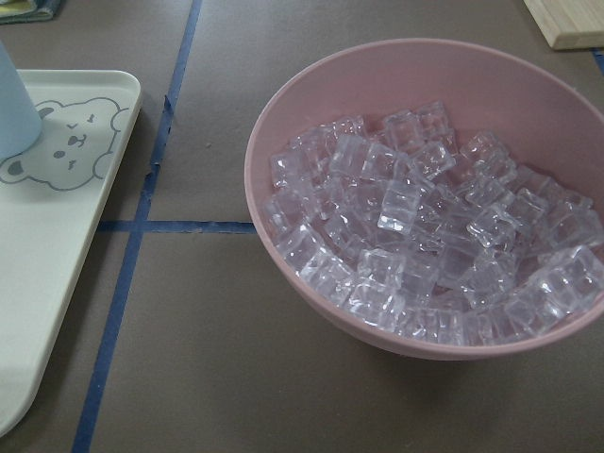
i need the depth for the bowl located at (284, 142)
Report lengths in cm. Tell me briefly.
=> Relative to the camera, the bowl located at (284, 142) sits at a depth of 27.7 cm.
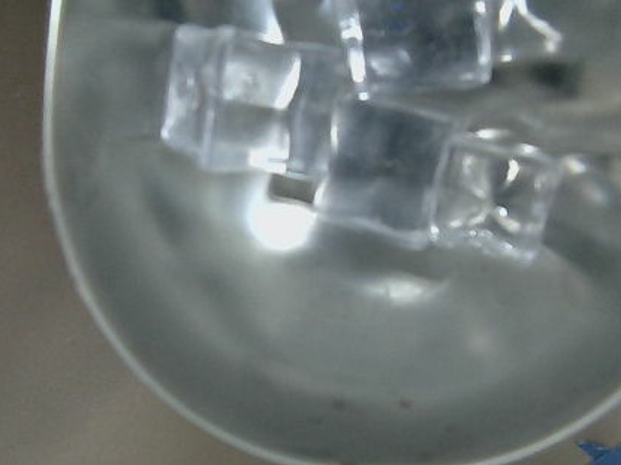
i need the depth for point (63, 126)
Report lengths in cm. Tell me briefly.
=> Relative to the camera, point (63, 126) sits at a depth of 12.4 cm.
